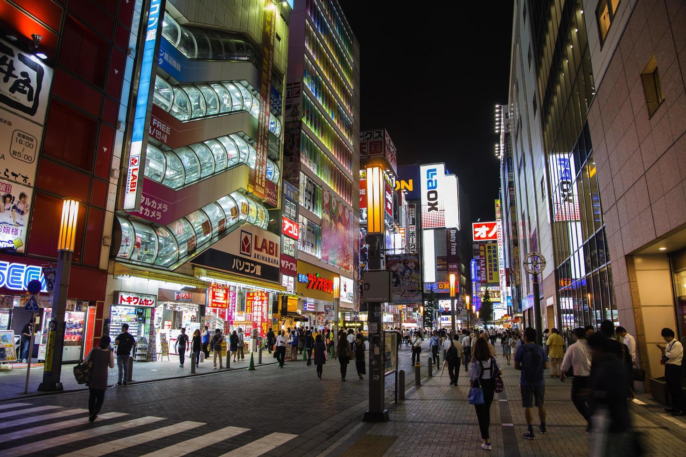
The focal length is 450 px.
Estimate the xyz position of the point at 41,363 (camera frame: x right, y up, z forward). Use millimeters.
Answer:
(-12747, -5697, 19203)

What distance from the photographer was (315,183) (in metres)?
47.0

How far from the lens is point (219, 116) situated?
96.5 feet

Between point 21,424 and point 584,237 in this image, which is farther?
point 584,237

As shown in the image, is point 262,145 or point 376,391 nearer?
point 376,391

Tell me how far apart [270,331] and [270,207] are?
10631 mm

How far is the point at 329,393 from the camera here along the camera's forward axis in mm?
13938

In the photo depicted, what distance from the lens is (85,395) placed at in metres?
12.5

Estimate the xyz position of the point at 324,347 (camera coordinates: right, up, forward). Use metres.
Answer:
(-0.79, -5.07, 19.38)

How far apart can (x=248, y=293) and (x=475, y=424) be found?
27.5 m

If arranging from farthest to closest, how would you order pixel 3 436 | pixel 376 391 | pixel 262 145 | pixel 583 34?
pixel 262 145, pixel 583 34, pixel 376 391, pixel 3 436

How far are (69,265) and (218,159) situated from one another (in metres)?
16.6

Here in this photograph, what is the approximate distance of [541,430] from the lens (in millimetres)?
8289

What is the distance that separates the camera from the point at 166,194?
24.1 meters

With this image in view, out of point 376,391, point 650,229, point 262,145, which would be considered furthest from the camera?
point 262,145

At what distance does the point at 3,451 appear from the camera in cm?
672

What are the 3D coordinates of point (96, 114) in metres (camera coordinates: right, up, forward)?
(-11.04, 5.12, 20.36)

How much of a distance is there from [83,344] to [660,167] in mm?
21879

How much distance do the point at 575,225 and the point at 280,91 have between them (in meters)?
26.3

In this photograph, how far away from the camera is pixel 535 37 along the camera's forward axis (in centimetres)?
2997

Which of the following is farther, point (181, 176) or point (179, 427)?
point (181, 176)

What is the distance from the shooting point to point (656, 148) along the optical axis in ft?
35.7

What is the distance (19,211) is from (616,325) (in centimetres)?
2199
